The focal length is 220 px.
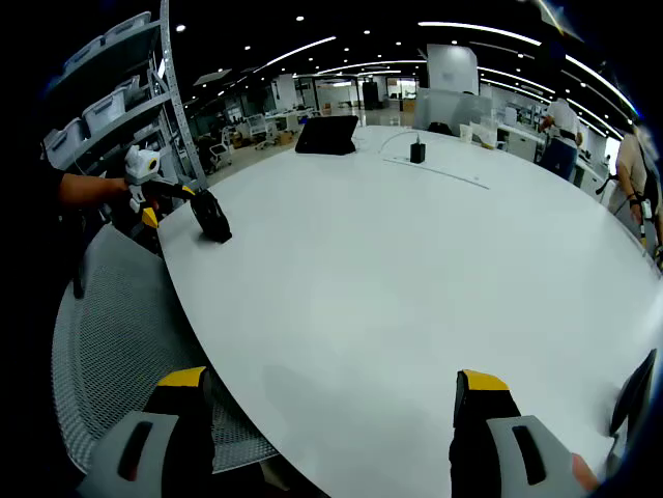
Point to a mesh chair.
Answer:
(124, 342)

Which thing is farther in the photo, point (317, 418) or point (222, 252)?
point (222, 252)

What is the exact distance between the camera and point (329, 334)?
0.207 meters

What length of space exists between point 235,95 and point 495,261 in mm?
6409

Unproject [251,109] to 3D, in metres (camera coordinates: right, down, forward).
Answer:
(-2.138, -3.967, 4.406)

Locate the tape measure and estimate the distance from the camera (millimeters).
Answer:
(212,218), 342 millimeters

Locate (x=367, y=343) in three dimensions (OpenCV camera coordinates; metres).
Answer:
(0.032, 0.077, 0.194)

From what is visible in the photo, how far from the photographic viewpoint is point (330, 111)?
4.542 metres

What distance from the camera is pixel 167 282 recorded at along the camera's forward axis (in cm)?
32.8

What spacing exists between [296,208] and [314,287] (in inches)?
7.59

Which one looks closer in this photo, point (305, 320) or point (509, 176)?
point (305, 320)

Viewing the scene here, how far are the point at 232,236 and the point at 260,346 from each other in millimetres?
228

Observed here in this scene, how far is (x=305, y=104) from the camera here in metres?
4.561

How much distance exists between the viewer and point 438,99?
0.881m

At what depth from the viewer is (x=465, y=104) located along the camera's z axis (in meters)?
0.798

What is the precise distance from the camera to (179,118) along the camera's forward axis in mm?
778

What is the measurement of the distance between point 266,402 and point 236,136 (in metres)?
5.180

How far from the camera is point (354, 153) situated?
585 mm

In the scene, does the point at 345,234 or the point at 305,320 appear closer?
the point at 305,320
